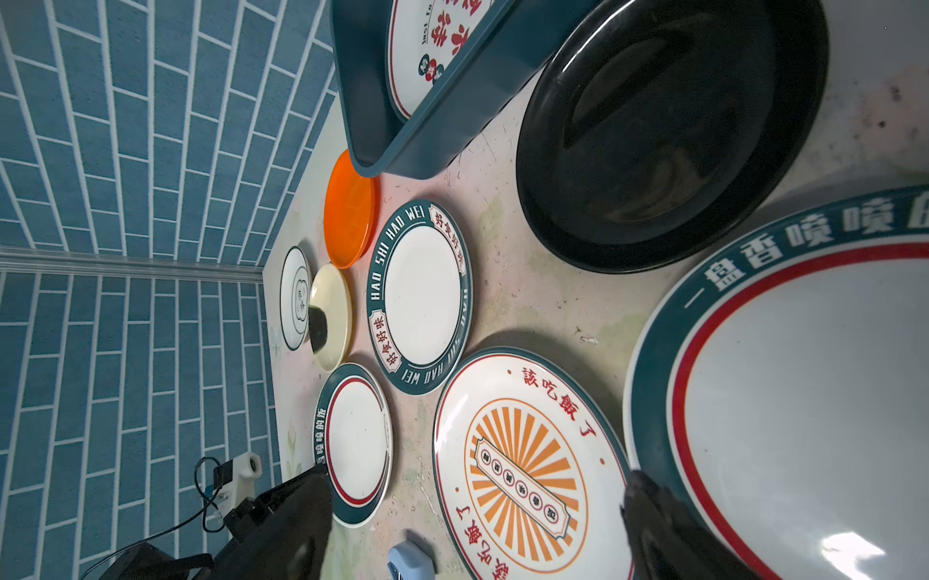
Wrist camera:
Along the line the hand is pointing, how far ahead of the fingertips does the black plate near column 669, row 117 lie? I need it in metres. Roughly 0.134 m.
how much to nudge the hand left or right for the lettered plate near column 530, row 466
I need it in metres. 0.044 m to the right.
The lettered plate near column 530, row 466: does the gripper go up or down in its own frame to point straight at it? Down.
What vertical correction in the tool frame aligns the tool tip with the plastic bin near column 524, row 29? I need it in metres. 0.138 m up.
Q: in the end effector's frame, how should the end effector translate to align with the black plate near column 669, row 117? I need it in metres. 0.107 m to the right; 0.092 m up.
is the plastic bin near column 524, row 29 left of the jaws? Nope.
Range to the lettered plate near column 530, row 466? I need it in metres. Roughly 0.237 m.
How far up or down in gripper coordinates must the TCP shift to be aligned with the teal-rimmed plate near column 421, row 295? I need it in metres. 0.059 m down.
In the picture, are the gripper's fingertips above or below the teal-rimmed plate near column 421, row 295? Below.
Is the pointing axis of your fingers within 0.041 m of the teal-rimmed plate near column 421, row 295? Nope.
